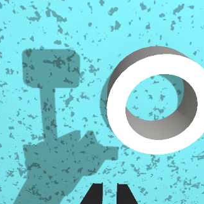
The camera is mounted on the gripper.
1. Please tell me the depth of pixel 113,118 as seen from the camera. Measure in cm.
24.8 cm.
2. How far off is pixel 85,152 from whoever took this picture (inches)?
12.7 in.
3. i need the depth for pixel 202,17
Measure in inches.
9.9 in.
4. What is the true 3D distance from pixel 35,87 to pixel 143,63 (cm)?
13.8 cm.
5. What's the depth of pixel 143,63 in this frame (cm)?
22.5 cm.
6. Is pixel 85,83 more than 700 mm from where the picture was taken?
No.
